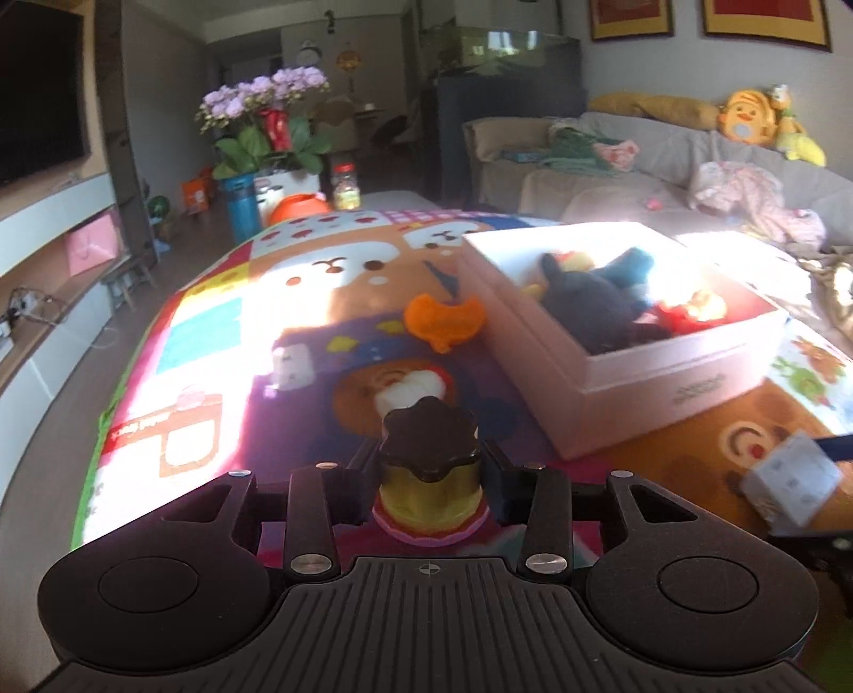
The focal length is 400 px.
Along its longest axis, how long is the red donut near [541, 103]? not in frame
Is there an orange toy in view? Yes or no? yes
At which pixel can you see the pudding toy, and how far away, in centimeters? [429, 469], 11.7cm
